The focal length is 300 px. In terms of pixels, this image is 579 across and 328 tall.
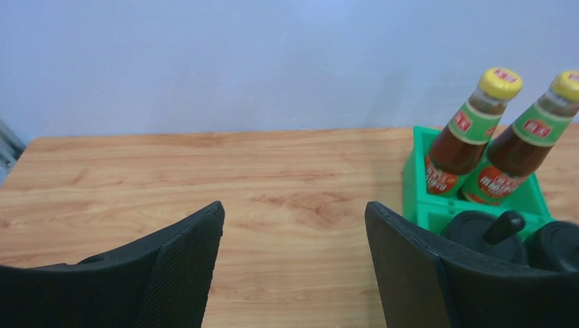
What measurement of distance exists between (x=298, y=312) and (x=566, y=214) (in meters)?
0.387

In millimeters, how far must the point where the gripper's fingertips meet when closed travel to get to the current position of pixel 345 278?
221

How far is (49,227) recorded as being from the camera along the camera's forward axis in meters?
0.358

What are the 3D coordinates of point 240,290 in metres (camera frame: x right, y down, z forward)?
(-0.059, 0.134, 0.321)

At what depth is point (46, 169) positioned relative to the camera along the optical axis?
41.4 centimetres

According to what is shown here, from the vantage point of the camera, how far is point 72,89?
39.4 centimetres

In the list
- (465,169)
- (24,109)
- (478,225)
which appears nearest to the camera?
(478,225)

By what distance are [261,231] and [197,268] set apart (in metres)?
0.261

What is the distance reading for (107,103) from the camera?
16.37 inches

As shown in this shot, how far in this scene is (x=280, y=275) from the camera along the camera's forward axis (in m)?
0.332

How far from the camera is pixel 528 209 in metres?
0.364

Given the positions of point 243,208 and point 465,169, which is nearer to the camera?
point 465,169

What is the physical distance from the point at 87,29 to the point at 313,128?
32.4cm

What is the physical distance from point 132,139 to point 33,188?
13.9cm

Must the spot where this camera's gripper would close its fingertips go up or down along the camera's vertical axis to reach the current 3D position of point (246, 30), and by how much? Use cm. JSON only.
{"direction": "up", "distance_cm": 18.3}

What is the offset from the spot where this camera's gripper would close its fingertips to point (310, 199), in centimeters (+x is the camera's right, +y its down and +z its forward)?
(2.2, 2.6, 24.9)

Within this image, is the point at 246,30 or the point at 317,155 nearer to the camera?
the point at 246,30

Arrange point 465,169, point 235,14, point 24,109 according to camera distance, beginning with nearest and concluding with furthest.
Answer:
point 465,169 → point 235,14 → point 24,109

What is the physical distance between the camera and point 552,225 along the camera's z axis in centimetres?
25.6

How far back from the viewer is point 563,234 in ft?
0.814

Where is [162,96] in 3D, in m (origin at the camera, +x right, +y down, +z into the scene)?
(-0.187, -0.100, 0.415)

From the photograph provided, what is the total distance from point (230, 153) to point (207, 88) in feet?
0.323

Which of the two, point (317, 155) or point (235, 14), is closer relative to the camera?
point (235, 14)

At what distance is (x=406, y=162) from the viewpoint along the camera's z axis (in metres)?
0.414

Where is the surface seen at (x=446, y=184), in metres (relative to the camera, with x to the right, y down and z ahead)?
(0.174, 0.020, 0.336)

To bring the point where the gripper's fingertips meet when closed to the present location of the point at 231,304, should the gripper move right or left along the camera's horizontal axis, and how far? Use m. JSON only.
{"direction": "left", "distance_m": 0.066}

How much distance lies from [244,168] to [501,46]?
1.290ft
